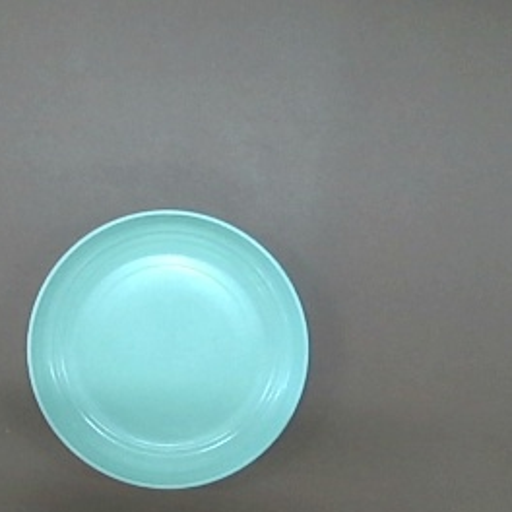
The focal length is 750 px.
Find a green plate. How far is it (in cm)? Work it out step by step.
Position in the image: (169, 338)
Edge pixels: (28, 350), (307, 350)
Apparent span = 307 - 28 = 279 px
True span ≈ 19.7 cm
Depth = focal length × true span / apparent span = 750 × 19.7 / 279 = 53.0 cm
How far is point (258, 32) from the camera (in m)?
0.536
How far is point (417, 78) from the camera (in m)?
0.536
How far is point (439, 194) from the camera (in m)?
0.542
